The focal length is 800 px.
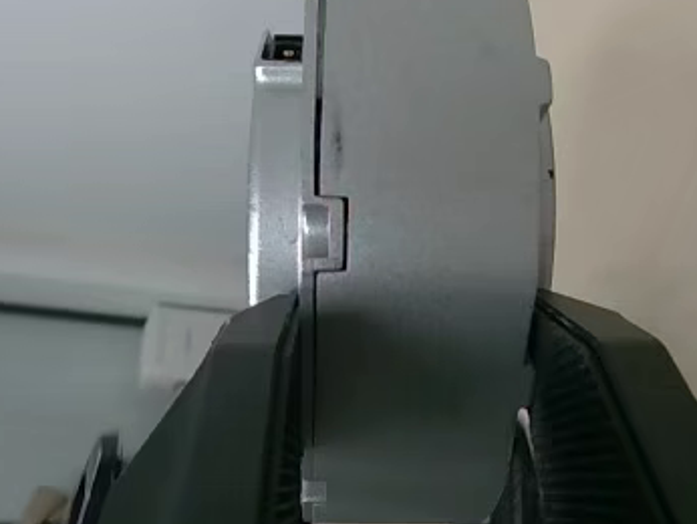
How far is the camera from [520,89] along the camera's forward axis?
96 millimetres

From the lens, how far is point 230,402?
0.071 metres

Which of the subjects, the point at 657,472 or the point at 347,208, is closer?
the point at 657,472

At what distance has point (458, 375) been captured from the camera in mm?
97

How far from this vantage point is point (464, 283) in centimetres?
9.3

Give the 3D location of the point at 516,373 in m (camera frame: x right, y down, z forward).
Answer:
(0.020, 0.013, 0.096)

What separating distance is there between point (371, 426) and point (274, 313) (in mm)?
22

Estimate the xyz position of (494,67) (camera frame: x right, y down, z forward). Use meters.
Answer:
(0.018, -0.024, 0.097)

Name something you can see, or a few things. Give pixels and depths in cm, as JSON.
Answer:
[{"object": "motor housing", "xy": [432, 208], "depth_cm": 9.3}]

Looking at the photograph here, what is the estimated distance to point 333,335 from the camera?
9.4 cm

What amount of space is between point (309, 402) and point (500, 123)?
0.132 feet

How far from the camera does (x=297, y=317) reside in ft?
0.298

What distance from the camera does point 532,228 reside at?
93mm

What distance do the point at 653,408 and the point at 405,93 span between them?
0.148 ft

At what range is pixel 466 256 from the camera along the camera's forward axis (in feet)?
0.304

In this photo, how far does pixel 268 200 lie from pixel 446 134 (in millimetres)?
24
